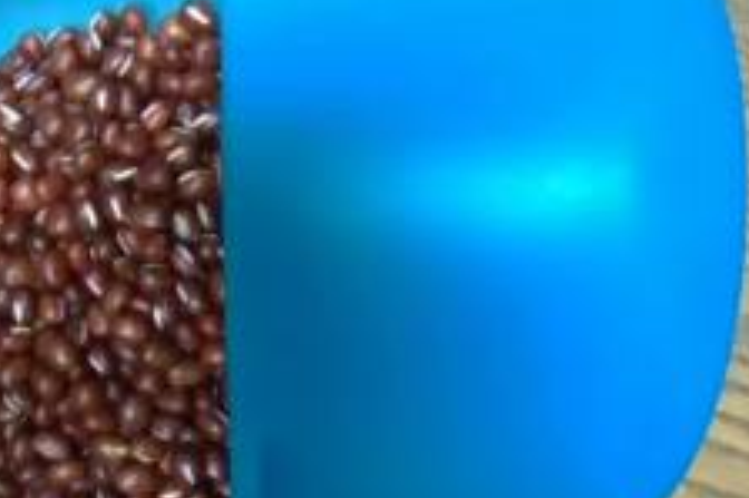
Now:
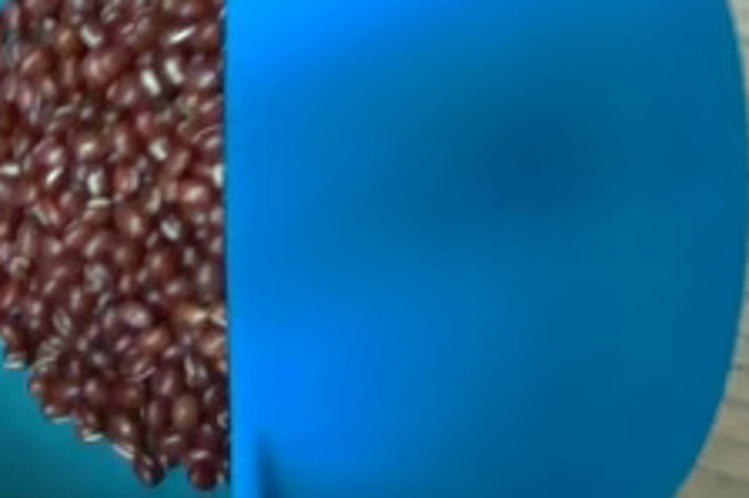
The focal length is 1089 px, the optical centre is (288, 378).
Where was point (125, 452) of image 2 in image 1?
out of view
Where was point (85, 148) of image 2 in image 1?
[11, 274]
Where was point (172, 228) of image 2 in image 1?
[99, 362]
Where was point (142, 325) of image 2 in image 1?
[55, 458]
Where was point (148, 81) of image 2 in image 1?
[85, 213]
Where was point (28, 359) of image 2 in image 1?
out of view
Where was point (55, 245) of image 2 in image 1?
out of view
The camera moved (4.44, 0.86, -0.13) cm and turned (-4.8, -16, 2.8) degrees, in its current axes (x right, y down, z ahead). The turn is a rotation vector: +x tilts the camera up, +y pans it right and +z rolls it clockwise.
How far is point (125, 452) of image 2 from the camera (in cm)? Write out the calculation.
Same point in image 1: out of view, so can't triangulate
Estimated depth ≈ 23.2 cm
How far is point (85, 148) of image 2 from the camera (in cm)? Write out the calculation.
Same point in image 1: (11, 274)
Lens distortion: small
Without the rotation = (11, 274) rotated by (4.8, 16, -2.8) degrees = (313, 191)
Parallax in x = 313 - 85 = 228 px
Pixels from centre = 313 - 288 = 25 px
Depth = (focal length · move right - pixels from centre · move ahead) / parallax = (1089 · 4.44 - 25 · (-0.13)) / 228 = (4835.16 - (-3.25)) / 228 = 4838.41 / 228 = 21.2 cm
